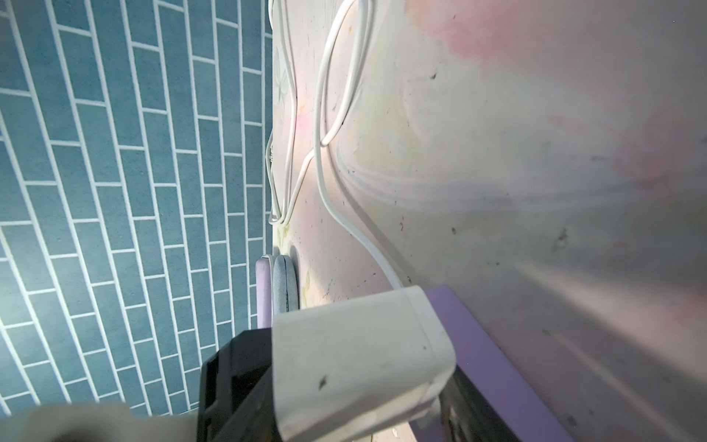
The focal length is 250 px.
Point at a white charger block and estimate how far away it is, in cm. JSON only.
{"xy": [364, 360], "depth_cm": 6.8}
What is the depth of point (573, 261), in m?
0.087
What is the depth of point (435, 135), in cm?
13.7
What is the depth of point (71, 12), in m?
0.367
